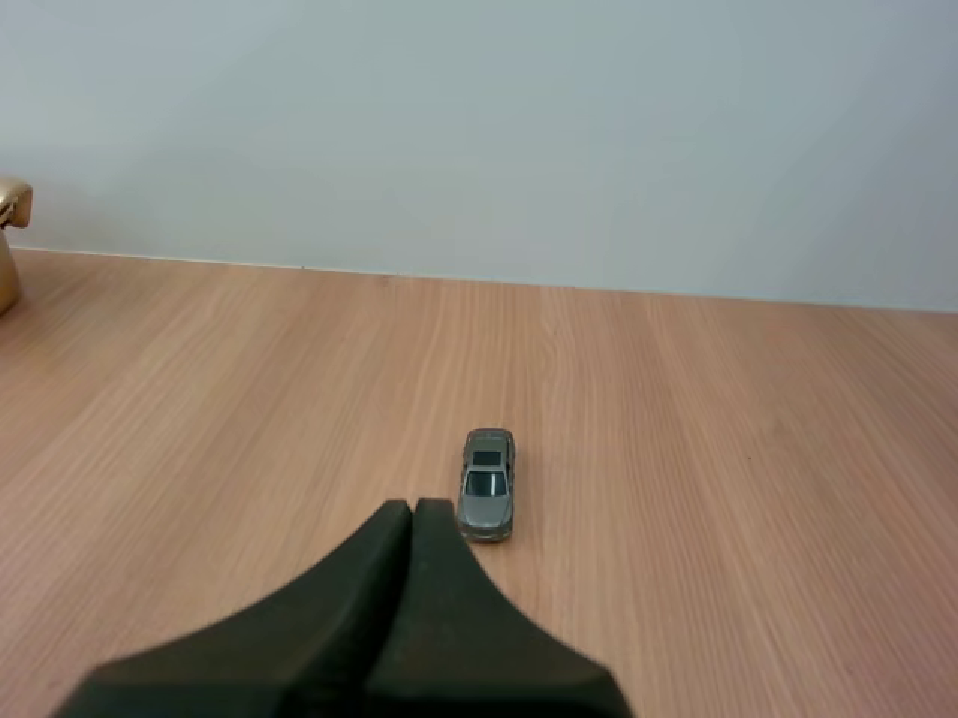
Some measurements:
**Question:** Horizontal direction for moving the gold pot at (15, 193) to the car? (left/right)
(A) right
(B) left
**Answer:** (A)

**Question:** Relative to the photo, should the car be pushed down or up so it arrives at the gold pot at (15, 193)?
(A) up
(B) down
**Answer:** (A)

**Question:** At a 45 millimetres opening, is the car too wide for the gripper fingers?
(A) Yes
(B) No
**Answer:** (B)

